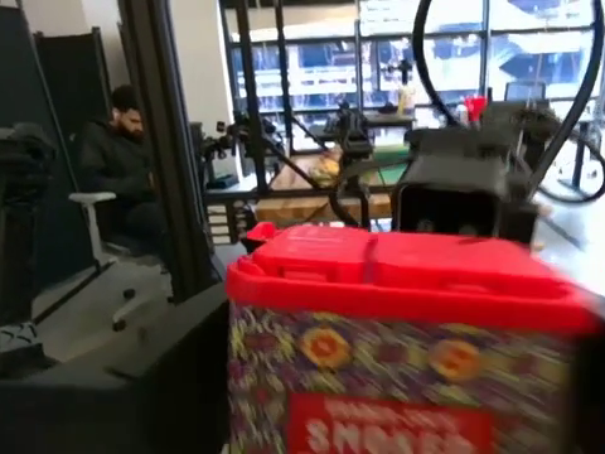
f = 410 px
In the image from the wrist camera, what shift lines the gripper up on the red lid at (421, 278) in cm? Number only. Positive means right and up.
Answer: [+0.2, +2.0]
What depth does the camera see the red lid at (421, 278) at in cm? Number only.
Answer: 7.5
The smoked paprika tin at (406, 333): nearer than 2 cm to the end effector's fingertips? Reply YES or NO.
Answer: NO
